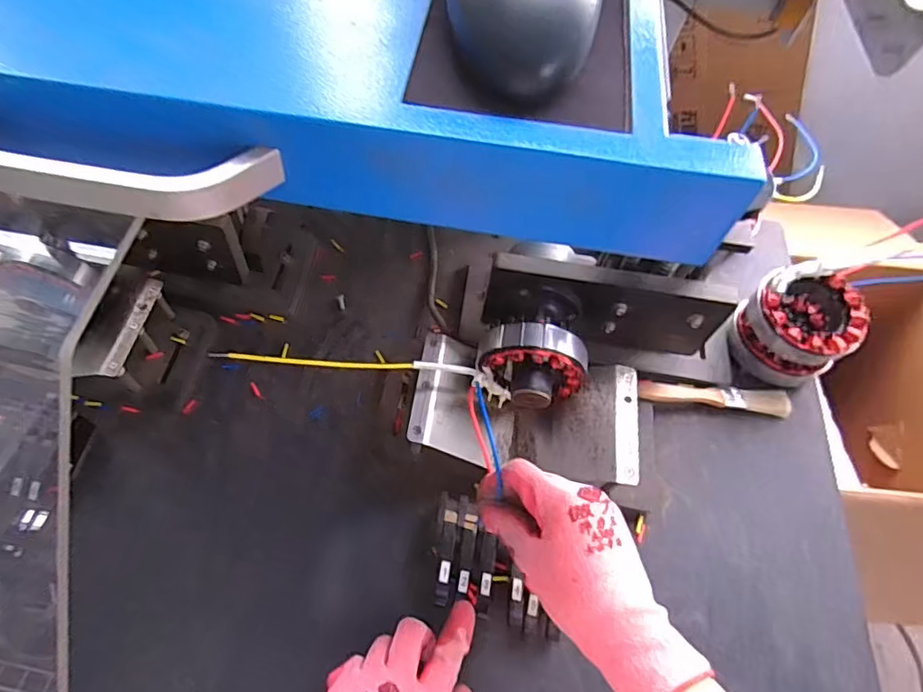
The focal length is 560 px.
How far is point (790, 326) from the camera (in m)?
0.481
